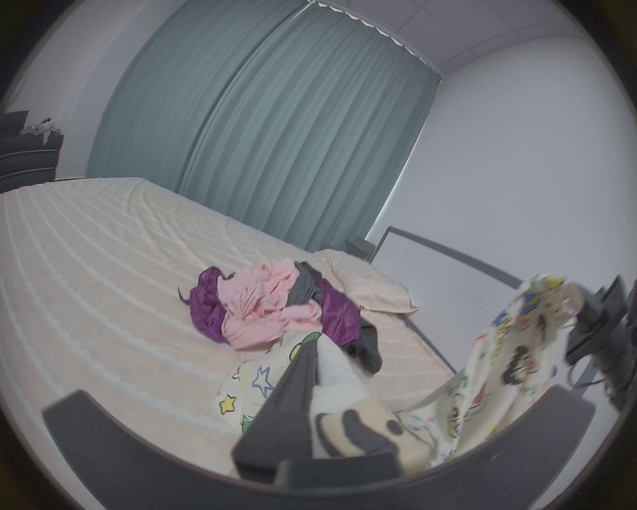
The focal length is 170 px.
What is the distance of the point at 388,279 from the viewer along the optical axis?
1026 mm

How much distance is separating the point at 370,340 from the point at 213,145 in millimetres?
1687

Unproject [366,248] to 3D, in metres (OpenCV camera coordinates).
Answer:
(0.434, -0.048, 1.480)

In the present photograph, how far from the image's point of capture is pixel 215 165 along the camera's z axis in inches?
48.19

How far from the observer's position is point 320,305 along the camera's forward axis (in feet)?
1.526

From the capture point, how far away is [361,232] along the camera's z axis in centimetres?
169.2

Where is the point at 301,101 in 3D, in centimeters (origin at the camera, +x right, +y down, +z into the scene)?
(-13.3, -129.8, 116.2)

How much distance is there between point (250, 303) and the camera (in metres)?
0.349

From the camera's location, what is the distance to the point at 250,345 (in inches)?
11.77

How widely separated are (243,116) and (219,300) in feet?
5.023

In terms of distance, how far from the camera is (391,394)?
33.8cm

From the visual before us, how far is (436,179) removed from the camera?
1032mm

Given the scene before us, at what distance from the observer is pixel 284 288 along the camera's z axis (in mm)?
436

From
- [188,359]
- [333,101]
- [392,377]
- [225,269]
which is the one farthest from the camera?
[333,101]

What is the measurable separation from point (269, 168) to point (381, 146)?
1054 millimetres

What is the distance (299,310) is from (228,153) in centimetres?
145.0

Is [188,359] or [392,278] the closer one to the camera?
[188,359]

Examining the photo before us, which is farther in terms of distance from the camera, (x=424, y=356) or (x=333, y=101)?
(x=333, y=101)

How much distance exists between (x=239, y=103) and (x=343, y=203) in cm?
128.5

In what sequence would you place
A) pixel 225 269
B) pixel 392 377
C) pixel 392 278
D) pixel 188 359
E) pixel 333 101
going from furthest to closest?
pixel 333 101 > pixel 392 278 > pixel 225 269 > pixel 392 377 > pixel 188 359

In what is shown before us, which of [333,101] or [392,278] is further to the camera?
[333,101]

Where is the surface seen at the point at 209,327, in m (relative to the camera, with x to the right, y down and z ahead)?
(-0.206, 0.139, 0.281)

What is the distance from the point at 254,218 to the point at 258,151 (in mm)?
573
